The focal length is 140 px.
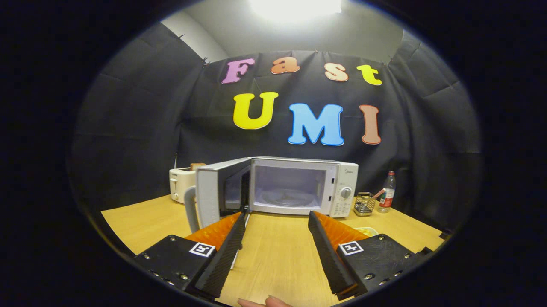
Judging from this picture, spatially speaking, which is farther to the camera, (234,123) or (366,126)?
(234,123)

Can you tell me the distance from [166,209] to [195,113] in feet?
2.779

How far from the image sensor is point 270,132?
83.6cm

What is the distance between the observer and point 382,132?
2.309ft

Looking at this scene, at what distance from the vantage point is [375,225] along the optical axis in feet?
1.185

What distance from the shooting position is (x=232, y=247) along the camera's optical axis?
87 mm

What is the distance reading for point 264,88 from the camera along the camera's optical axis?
86.3cm

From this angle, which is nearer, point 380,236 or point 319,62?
point 380,236

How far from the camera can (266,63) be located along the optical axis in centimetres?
88.1

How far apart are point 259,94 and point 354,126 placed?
0.666 meters

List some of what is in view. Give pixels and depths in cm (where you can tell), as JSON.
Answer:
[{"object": "small wire basket", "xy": [364, 203]}, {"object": "clear bottle", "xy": [386, 192]}, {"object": "white toaster", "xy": [181, 183], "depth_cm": 48.6}, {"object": "glass turntable", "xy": [284, 198]}, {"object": "microwave", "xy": [299, 185]}, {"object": "round knob", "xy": [346, 192], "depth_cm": 43.0}]

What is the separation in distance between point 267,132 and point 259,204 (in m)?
0.513

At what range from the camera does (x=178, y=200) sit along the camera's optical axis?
1.616ft

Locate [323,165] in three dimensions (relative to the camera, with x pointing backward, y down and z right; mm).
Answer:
(-458, 26, 159)

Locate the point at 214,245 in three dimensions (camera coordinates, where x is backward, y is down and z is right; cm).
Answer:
(-7.4, 7.1, -4.5)

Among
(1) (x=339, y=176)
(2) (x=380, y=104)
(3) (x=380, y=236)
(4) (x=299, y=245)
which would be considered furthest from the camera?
(2) (x=380, y=104)

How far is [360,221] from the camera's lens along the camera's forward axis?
414 millimetres

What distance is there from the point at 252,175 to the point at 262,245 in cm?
27.4
